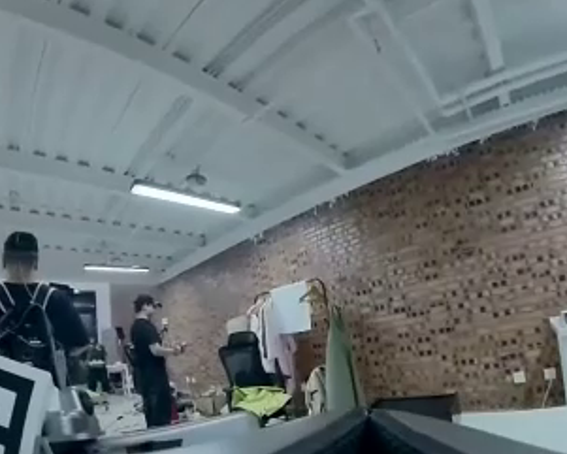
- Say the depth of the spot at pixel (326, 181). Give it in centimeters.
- 325.1 cm
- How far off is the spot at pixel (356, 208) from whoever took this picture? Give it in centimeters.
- 287.7 cm
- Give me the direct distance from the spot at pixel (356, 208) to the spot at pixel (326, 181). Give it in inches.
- 21.9 in
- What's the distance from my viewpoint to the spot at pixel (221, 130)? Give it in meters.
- 2.660 m
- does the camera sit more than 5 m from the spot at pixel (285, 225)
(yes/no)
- no
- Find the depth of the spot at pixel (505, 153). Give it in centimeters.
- 186.4 cm
